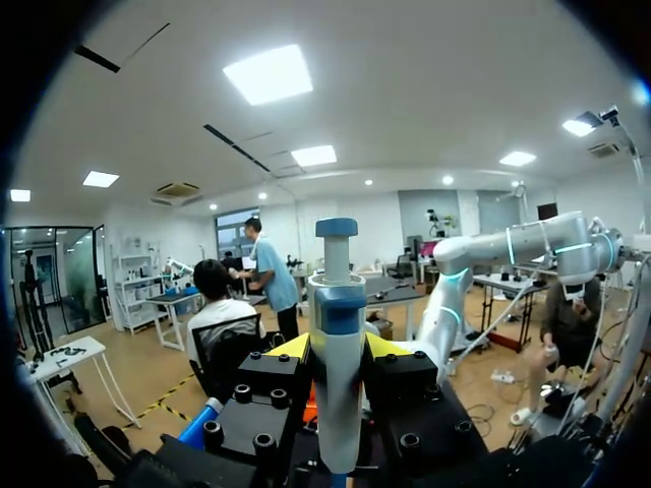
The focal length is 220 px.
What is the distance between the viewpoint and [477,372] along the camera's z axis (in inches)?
58.20

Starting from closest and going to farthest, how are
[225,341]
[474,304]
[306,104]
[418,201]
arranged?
[225,341] < [306,104] < [474,304] < [418,201]

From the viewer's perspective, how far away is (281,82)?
1.263 m

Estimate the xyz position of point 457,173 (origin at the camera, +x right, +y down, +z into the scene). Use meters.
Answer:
(2.521, -1.683, 3.759)

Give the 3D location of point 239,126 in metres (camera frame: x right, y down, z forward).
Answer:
(-1.038, -1.377, 1.863)

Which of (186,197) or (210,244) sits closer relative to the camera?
(186,197)

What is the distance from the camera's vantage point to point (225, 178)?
10.789 feet

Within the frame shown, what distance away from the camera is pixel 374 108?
73.78 inches

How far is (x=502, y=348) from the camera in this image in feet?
5.572

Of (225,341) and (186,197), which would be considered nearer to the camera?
(225,341)

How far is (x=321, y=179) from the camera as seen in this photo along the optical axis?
13.103 ft

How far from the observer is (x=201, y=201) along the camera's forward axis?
3971mm

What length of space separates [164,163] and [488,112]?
4.129 m

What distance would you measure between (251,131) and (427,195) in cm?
465.7

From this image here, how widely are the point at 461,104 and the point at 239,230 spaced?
5722mm

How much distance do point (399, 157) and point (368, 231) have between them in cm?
231.9

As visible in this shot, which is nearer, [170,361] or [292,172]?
[170,361]

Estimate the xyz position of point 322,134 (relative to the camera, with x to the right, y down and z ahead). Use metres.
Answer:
(-0.161, -1.492, 2.401)

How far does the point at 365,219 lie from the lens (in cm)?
534.0

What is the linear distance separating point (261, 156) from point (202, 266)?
2238 mm

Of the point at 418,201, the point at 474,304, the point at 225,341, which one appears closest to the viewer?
the point at 225,341

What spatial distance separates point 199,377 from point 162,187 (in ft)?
11.336

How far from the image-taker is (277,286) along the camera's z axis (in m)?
1.878
